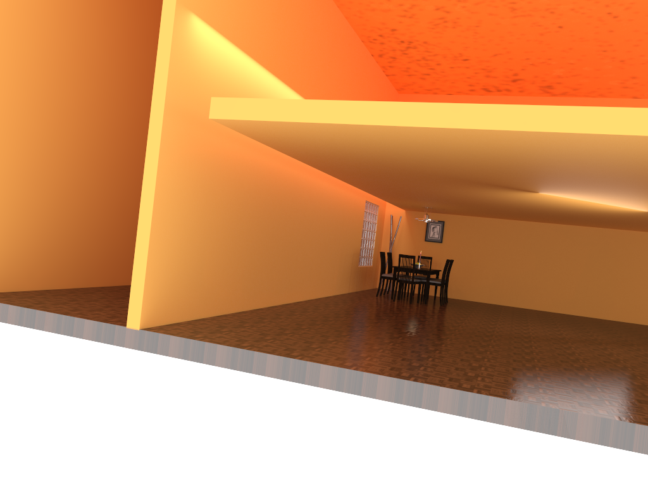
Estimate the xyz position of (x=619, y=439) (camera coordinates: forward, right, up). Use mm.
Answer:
(3357, 1766, -1175)

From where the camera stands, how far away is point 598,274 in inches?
419

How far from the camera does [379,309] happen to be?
311 inches

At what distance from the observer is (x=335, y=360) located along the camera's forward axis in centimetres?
416

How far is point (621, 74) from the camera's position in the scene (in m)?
9.35

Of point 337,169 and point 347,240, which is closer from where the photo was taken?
point 337,169

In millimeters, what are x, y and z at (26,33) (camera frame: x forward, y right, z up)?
(5550, -2945, 2075)

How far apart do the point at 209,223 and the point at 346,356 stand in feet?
6.30

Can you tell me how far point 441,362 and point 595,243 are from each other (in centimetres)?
750

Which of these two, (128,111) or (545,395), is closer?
(545,395)

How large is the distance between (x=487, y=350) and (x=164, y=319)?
3018 mm

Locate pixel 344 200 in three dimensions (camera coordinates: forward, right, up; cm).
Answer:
(923, 34, 70)

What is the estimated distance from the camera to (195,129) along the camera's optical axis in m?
4.94

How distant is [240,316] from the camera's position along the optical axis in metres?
5.83

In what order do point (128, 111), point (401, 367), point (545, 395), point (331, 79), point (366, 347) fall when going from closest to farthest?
1. point (545, 395)
2. point (401, 367)
3. point (366, 347)
4. point (128, 111)
5. point (331, 79)

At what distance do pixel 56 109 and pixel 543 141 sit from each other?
16.2ft

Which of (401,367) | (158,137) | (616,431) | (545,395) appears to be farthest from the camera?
(158,137)

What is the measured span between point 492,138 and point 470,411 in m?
1.85

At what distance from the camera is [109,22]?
6.59 m

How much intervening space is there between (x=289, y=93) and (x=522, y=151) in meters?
3.32

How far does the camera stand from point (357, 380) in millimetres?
3898

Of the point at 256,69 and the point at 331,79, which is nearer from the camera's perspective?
the point at 256,69

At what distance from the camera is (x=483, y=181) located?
6161mm
